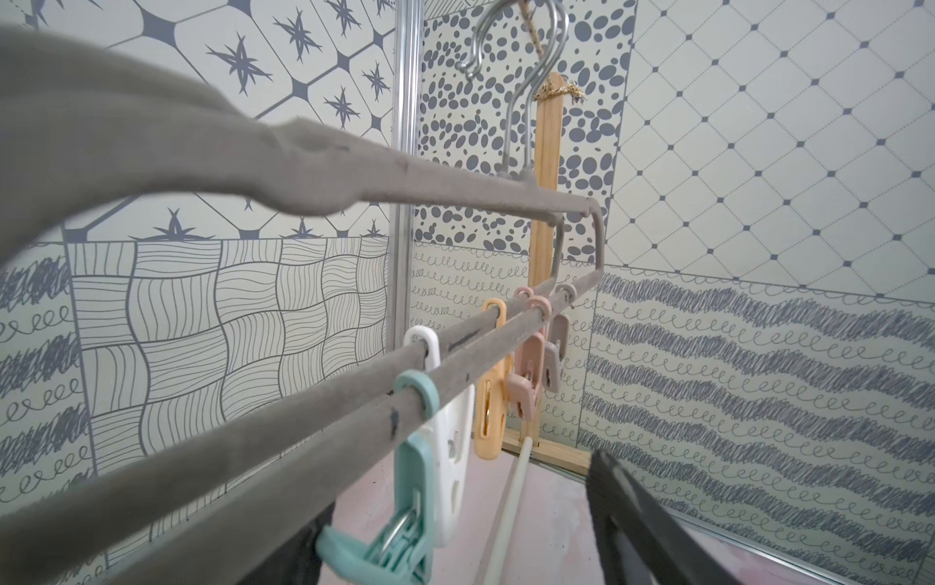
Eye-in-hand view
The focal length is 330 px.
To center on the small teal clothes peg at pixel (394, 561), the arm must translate left.
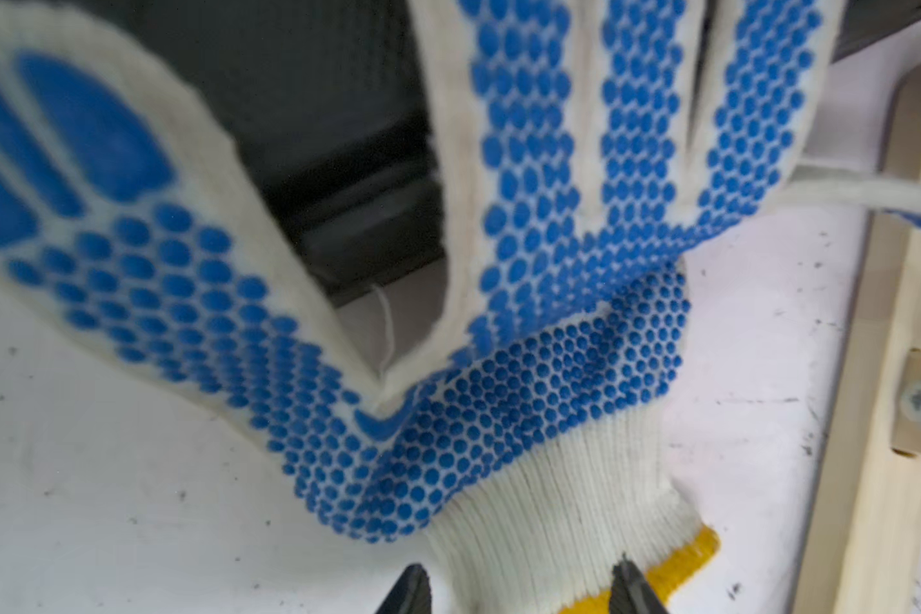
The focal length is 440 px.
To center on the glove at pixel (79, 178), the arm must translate left.
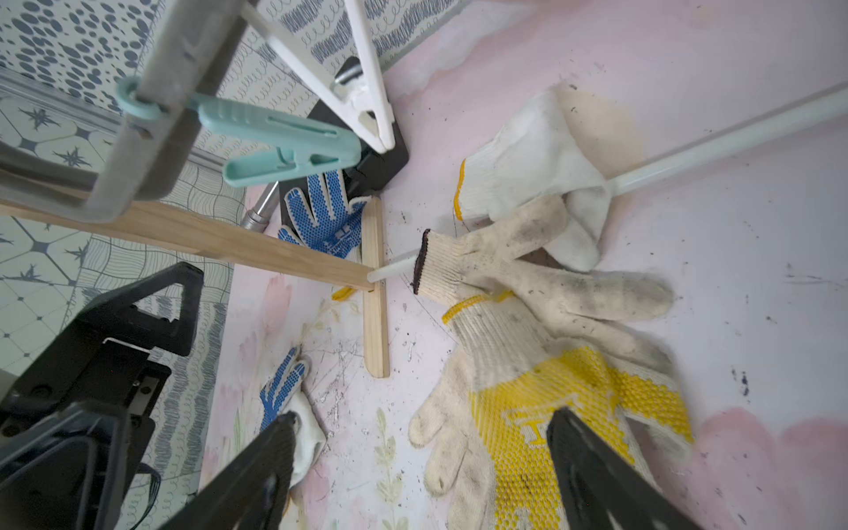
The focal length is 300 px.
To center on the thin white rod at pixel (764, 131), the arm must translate right.
